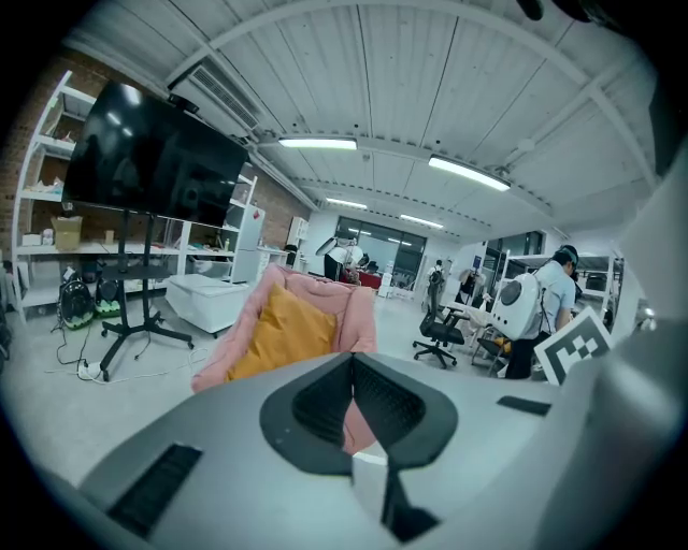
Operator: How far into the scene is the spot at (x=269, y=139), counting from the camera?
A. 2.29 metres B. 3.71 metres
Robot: A
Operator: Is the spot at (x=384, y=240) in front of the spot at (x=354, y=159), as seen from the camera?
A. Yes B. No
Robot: B
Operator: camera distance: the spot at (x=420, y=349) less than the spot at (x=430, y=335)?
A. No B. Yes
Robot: A
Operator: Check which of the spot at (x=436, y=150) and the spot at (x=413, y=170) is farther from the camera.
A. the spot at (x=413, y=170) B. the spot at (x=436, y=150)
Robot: A
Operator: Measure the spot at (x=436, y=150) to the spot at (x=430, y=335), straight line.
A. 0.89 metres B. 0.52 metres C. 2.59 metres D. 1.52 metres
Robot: C
